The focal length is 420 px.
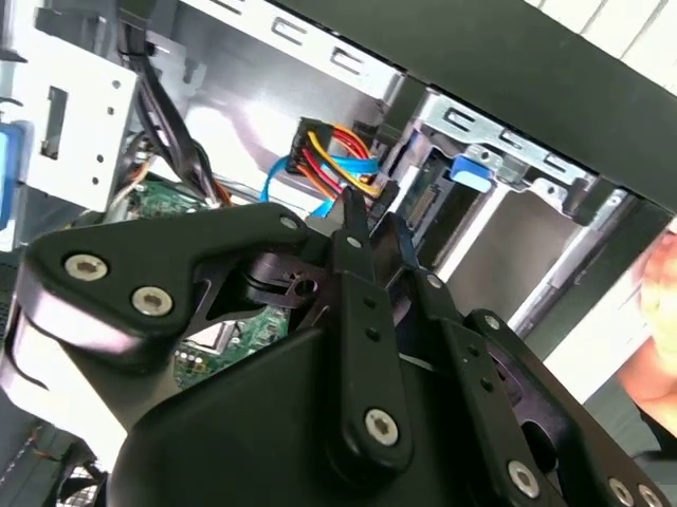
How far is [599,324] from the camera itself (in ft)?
1.385

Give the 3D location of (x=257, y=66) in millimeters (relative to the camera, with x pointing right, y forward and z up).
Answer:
(-57, 299, 133)

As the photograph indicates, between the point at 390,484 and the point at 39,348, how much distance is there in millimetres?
61

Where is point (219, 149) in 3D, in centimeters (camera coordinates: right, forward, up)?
(-9.2, 32.6, 7.9)

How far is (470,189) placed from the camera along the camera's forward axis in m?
0.186

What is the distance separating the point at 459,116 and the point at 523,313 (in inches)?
4.04

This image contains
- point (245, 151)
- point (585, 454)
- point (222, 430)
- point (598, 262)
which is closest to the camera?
point (222, 430)

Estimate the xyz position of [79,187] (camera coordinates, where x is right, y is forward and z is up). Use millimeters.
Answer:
(-105, 169, 26)

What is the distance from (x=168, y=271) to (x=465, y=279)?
25.7 centimetres

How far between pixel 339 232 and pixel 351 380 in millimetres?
57

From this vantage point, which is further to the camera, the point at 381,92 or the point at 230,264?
the point at 381,92

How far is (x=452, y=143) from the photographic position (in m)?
0.180

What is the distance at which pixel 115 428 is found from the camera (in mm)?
62

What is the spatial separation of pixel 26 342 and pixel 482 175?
161 millimetres

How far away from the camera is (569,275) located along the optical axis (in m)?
0.190

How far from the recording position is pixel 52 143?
6.33 inches

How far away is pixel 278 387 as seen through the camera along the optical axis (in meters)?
0.071

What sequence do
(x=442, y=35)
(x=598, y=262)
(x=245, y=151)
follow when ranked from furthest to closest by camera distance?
(x=245, y=151), (x=598, y=262), (x=442, y=35)

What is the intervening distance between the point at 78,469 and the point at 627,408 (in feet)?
6.554

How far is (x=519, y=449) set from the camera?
7.3cm

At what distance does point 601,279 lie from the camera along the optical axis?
0.186 meters

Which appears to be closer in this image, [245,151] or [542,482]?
[542,482]
